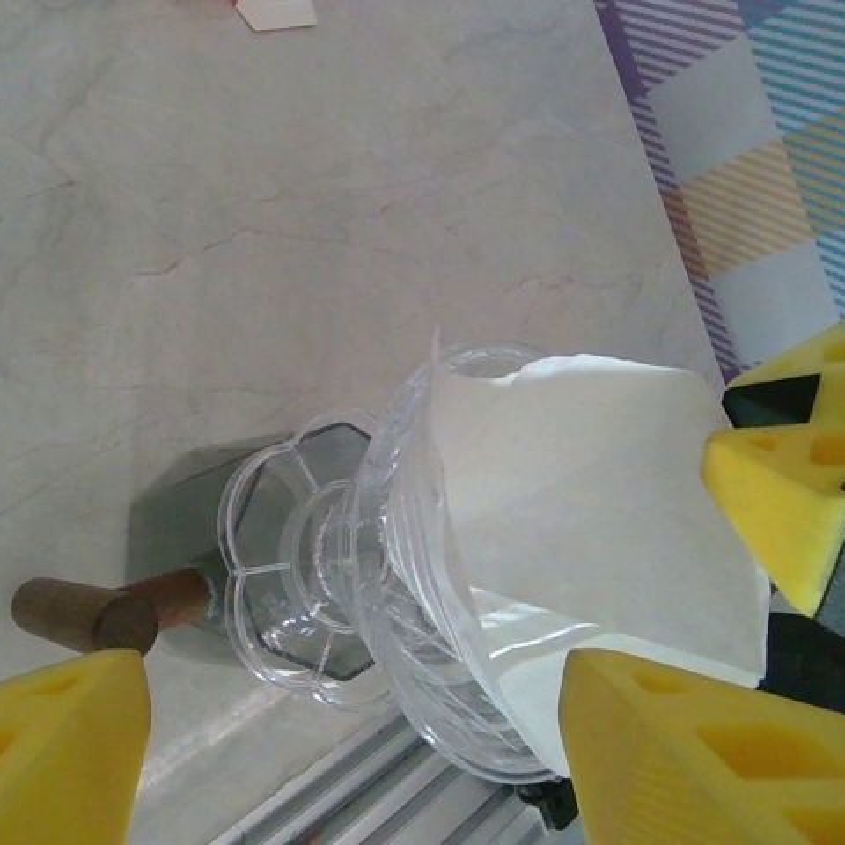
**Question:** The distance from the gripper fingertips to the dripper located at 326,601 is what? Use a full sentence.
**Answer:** From the end effector fingertips to the dripper located at 326,601 it is 4.7 in.

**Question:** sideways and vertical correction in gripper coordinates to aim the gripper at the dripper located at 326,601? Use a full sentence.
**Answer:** To line the gripper up with the dripper located at 326,601 in its own frame, it should move 0.3 in to the left and 2.7 in down.

